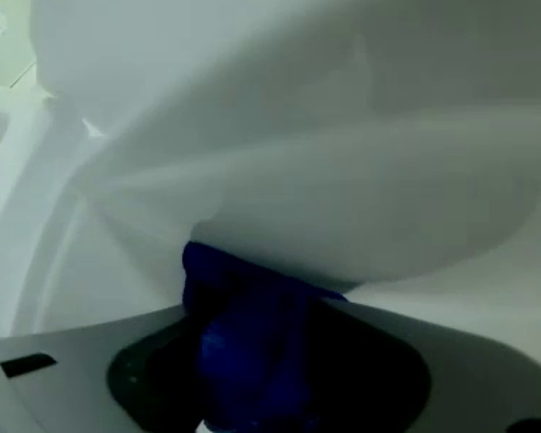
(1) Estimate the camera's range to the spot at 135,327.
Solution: 62 millimeters
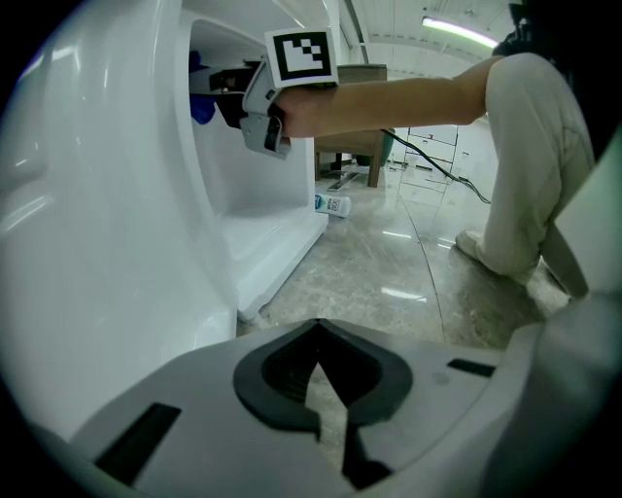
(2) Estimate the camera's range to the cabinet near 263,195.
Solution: 336 millimeters
